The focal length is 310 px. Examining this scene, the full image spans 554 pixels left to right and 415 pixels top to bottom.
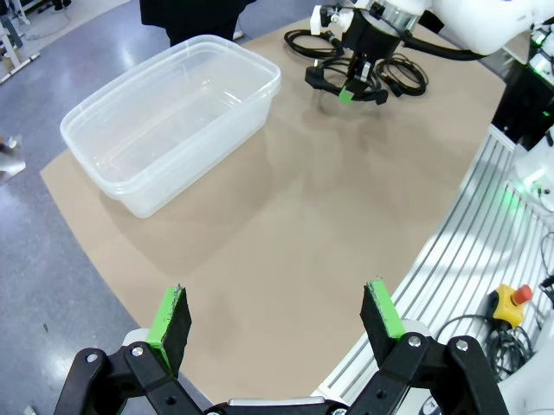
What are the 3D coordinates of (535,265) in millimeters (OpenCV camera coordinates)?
(711, 145, 642)

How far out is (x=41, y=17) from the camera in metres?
2.54

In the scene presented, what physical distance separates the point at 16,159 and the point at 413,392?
231.8cm

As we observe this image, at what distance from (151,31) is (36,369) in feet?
8.57

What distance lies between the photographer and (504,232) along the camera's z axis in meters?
0.68

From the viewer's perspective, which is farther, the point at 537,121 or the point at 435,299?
the point at 537,121

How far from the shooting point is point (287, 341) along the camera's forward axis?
390mm

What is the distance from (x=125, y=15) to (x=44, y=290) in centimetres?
265.5

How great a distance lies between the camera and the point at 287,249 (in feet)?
1.49

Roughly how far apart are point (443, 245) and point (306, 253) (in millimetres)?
391

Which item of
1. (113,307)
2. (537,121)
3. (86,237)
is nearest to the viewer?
(86,237)

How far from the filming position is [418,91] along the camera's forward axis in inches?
26.12

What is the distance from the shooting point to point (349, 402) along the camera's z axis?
18.96 inches

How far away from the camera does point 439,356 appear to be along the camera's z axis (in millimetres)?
92

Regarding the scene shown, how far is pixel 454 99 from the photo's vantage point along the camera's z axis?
68.9 centimetres

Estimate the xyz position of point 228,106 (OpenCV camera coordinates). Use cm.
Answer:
(-9.2, -20.4, 57.4)

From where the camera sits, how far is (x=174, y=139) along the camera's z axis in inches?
20.70

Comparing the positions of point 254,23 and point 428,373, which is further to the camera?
point 254,23

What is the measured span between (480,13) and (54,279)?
1.72 m

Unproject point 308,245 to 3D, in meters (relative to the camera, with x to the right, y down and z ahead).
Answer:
(0.048, 0.047, 0.460)

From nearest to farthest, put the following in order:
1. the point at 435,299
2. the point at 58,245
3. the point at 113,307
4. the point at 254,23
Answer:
the point at 435,299
the point at 113,307
the point at 58,245
the point at 254,23

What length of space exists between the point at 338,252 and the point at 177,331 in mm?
365

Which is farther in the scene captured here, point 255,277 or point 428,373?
point 255,277
